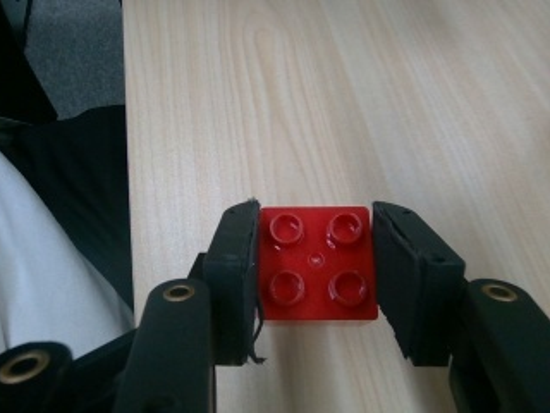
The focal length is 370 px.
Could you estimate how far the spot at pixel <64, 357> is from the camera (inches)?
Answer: Approximately 2.3 in.
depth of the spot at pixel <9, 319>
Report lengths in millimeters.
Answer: Around 163 mm.
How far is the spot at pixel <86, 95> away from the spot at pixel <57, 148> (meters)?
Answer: Roughly 0.854 m in a straight line.
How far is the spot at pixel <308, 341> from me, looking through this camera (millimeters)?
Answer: It's roughly 129 mm from the lens.
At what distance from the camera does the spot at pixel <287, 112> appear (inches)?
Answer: It's 6.7 in away.
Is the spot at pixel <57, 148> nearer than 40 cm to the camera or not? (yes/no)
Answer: yes
